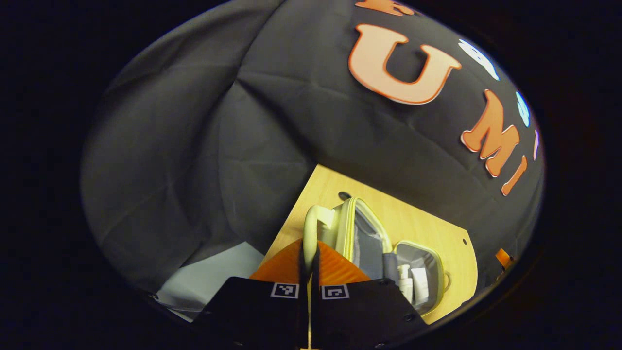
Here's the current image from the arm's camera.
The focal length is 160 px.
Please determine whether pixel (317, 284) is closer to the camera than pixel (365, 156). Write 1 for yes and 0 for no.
1
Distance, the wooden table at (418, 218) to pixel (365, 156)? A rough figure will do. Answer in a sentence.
It comes to 423 millimeters.
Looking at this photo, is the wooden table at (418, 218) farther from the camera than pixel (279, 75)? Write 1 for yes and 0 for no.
1
